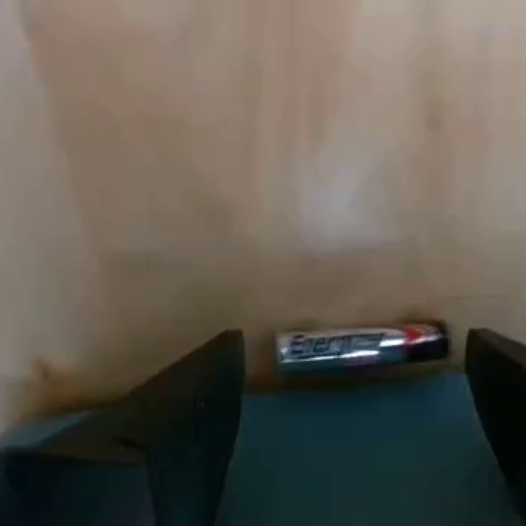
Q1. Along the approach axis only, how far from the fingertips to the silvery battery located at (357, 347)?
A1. 0.9 cm

